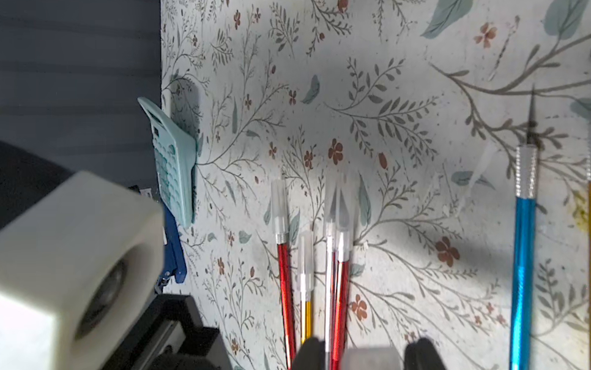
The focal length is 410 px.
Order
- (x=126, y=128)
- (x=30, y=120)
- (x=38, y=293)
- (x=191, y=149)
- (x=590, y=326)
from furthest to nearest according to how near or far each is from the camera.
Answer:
(x=126, y=128), (x=30, y=120), (x=191, y=149), (x=590, y=326), (x=38, y=293)

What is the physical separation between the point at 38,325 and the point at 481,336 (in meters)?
0.176

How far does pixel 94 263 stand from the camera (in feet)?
0.285

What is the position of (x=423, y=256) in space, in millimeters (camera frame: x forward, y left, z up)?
(219, -69, -35)

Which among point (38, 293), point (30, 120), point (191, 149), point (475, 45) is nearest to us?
point (38, 293)

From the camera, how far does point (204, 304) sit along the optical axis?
1.814 feet

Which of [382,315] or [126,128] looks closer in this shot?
[382,315]

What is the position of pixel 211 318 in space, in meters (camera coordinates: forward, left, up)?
(0.535, 0.092, -0.142)

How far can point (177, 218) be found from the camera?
58.3 cm

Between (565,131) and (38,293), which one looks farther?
(565,131)

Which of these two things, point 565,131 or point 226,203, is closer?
point 565,131

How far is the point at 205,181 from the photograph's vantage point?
0.520 m

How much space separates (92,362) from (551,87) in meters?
0.165

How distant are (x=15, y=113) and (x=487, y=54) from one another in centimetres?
65.7

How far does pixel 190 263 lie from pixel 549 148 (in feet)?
1.675

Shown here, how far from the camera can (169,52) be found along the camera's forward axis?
0.615 metres

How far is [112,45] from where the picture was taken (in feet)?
2.189

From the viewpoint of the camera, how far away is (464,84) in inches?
7.20

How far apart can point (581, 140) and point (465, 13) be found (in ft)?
0.253

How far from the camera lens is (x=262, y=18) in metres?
0.360

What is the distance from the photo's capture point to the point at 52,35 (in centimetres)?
63.5

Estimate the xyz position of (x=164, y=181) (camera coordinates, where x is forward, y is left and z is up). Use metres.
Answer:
(0.595, 0.167, 0.009)

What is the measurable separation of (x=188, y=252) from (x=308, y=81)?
1.180 ft
